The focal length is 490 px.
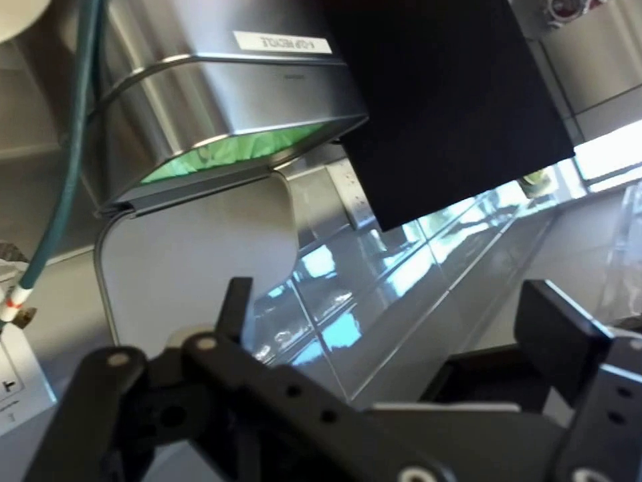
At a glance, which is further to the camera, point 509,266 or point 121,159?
point 509,266

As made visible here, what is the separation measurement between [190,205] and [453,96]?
0.31m

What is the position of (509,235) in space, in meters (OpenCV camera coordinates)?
(0.525, -0.014, 1.411)

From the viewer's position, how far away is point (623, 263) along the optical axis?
104.3cm

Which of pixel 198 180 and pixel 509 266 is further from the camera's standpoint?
pixel 509 266

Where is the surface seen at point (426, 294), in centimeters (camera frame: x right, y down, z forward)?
(19.6, 10.1, 93.4)

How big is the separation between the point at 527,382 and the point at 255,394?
777 mm

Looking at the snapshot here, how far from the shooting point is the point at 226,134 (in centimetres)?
26.7

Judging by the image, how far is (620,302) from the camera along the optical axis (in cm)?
86.4

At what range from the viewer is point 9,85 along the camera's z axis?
44.1 cm

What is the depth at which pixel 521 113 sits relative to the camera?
1.653 ft

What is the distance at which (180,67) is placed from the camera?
0.845 ft

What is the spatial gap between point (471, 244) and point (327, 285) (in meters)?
0.58

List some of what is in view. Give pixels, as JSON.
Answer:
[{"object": "green liner", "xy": [234, 151]}]

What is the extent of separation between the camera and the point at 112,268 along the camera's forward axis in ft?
1.06

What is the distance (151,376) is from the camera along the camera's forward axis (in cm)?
10.8

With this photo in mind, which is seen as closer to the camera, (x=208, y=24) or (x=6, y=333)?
(x=208, y=24)

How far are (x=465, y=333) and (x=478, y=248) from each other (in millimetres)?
285
